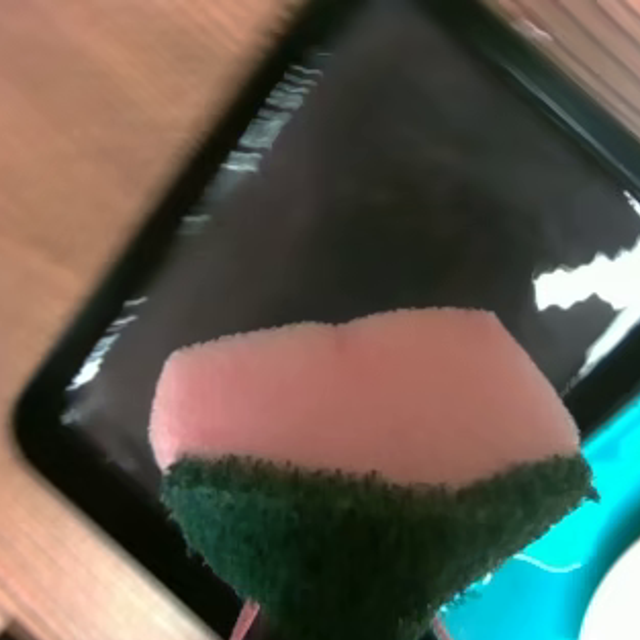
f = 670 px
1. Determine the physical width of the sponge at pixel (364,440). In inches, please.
Somewhere near 1.9 inches.
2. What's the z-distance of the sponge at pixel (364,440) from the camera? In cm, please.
It's 7.3 centimetres away.
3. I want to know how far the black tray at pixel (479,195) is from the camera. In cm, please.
27.1 centimetres, roughly.
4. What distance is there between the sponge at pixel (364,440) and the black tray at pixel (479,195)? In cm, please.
About 22.0 centimetres apart.
